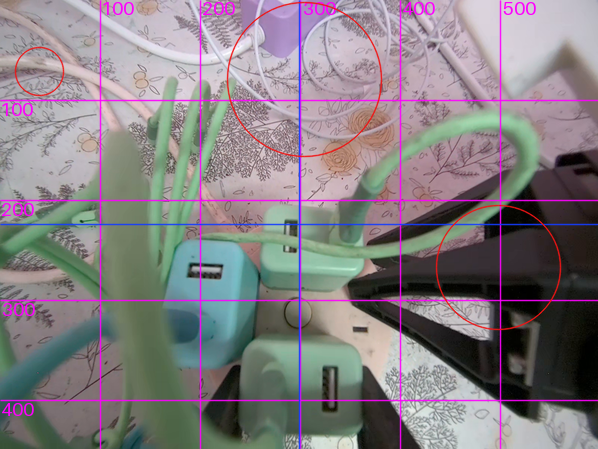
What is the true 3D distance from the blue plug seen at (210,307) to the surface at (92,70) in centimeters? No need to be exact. Close to 22 cm.
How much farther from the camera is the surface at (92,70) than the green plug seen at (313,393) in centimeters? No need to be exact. Depth difference is 12 cm.
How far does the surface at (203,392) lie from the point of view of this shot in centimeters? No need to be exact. 14 cm, roughly.
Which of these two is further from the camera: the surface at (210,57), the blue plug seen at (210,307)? That's the surface at (210,57).
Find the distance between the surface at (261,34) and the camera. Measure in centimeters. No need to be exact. Somewhere near 21 cm.
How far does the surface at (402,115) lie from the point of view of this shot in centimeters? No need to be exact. It's roughly 22 cm from the lens.
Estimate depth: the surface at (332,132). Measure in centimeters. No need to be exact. About 21 cm from the camera.
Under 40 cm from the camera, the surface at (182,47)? Yes
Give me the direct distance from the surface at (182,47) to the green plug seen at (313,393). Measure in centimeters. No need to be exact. About 26 cm, straight-line.
